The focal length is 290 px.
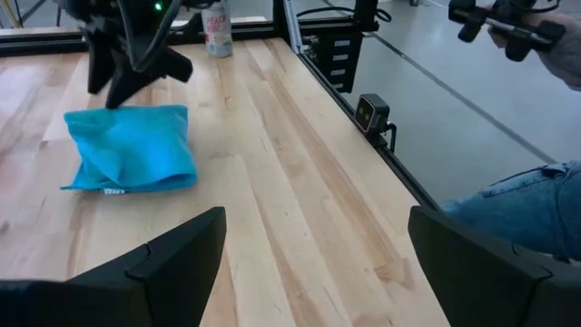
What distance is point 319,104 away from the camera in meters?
0.514

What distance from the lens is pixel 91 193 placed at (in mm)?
342

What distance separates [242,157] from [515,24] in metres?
0.457

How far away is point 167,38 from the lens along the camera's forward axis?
666 millimetres

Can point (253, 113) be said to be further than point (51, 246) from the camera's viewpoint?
Yes

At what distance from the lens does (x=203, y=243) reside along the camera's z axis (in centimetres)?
8.6

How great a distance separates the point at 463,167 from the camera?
1727 millimetres

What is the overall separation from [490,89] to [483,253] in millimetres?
2951

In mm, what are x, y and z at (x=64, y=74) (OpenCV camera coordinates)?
(-431, -173, 550)

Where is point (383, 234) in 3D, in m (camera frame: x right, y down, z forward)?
(0.099, 0.074, 0.319)

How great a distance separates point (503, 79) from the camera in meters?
2.603

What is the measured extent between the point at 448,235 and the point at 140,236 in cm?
30.3

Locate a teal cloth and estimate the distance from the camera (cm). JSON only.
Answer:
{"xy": [132, 145], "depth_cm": 33.6}

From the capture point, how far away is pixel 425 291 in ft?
0.901

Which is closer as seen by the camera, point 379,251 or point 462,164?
point 379,251

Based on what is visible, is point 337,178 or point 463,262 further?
point 337,178

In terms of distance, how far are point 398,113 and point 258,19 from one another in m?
1.583

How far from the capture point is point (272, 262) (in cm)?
28.9
